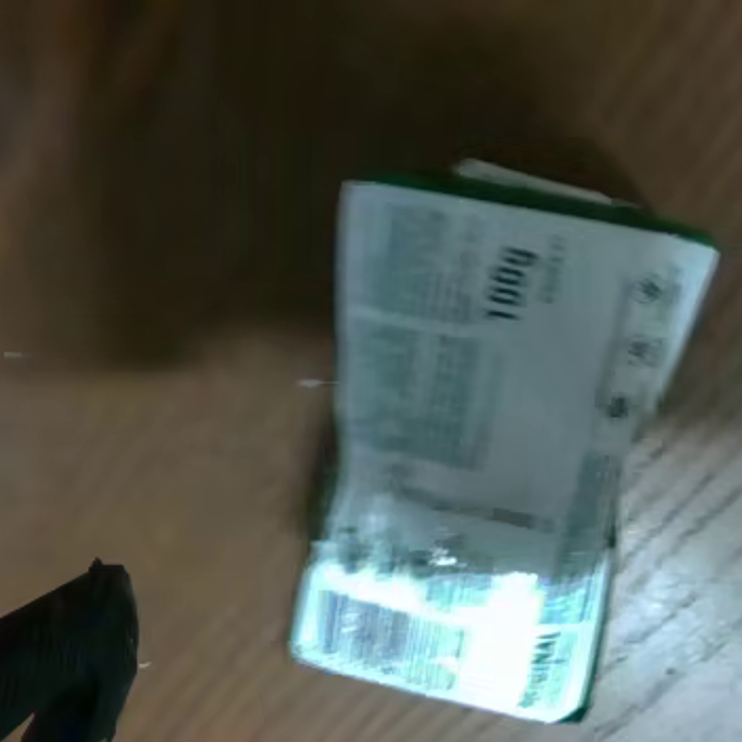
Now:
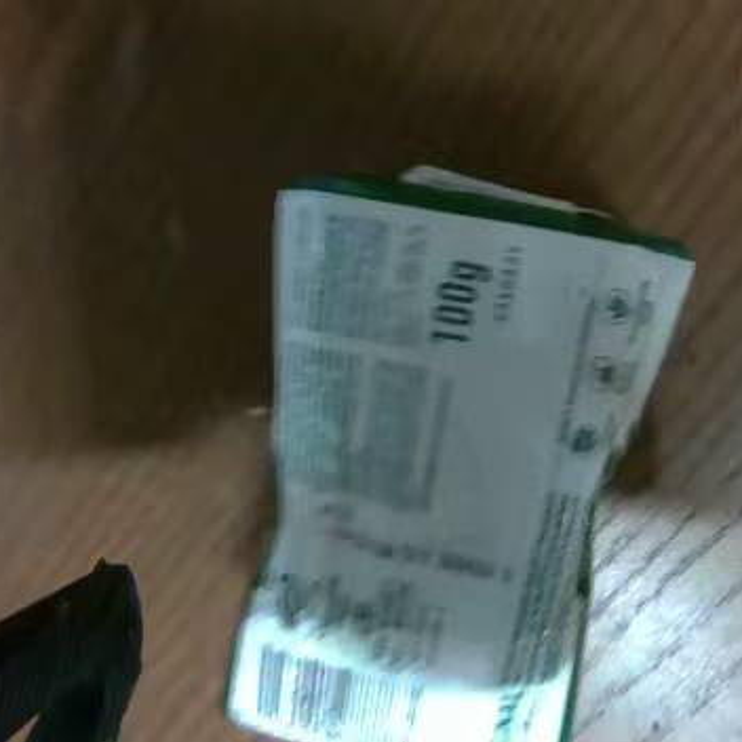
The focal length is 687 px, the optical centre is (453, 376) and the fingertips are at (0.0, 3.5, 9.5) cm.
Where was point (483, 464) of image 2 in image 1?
[528, 428]
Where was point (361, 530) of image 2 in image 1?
[419, 486]
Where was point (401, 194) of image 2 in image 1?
[458, 187]
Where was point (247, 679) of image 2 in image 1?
[310, 619]
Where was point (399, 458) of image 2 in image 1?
[453, 422]
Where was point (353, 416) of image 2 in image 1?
[413, 385]
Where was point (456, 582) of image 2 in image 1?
[502, 533]
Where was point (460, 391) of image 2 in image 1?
[510, 363]
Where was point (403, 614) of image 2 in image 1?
[455, 562]
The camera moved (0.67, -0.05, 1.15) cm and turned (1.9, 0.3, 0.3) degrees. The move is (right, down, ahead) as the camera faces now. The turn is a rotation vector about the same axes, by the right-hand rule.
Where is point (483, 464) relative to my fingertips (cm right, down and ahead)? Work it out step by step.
Match in image 1: (528, 428)
Lens distortion: small
Corrected for the turn = (528, 428) rotated by (-1.9, -0.3, -0.3) degrees = (525, 451)
Shift in x = 525 − 483 = 42 px
Pixels from centre = 525 − 453 = 72 px
Depth = (focal length × move right − pixels from centre × move ahead) / shift = (687 × 0.67 − 72 × 1.15) / 42 = (460.29 − 82.8) / 42 = 377.49 / 42 = 9.0 cm
Right of the camera = (x − centre x) × depth / focal length = (483 − 453) × 9.0 / 687 = 0.4 cm
Down from the camera = (y − centre y) × depth / focal length = (464 − 376) × 9.0 / 687 = 1.2 cm
From the fingertips = (right, down, depth) − fingertips = (0.4, 1.2, 9.0) − (0.0, 3.5, 9.5) = (0.4, -2.3, -0.5) cm
Is that point where the fingertips would close? no
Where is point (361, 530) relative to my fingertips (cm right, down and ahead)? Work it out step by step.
Match in image 1: (419, 486)
Lens distortion: small
Corrected for the turn = (419, 486) rotated by (-1.9, -0.3, -0.3) degrees = (416, 510)
Shift in x = 416 − 361 = 55 px
Pixels from centre = 416 − 453 = -37 px
Depth = (focal length × move right − pixels from centre × move ahead) / shift = (687 × 0.67 − (-37) × 1.15) / 55 = (460.29 − (-42.55)) / 55 = 502.84 / 55 = 9.1 cm
Right of the camera = (x − centre x) × depth / focal length = (361 − 453) × 9.1 / 687 = -1.2 cm
Down from the camera = (y − centre y) × depth / focal length = (530 − 376) × 9.1 / 687 = 2.0 cm
From the fingertips = (right, down, depth) − fingertips = (-1.2, 2.0, 9.1) − (0.0, 3.5, 9.5) = (-1.2, -1.5, -0.4) cm
Is that point where the fingertips would close? maybe
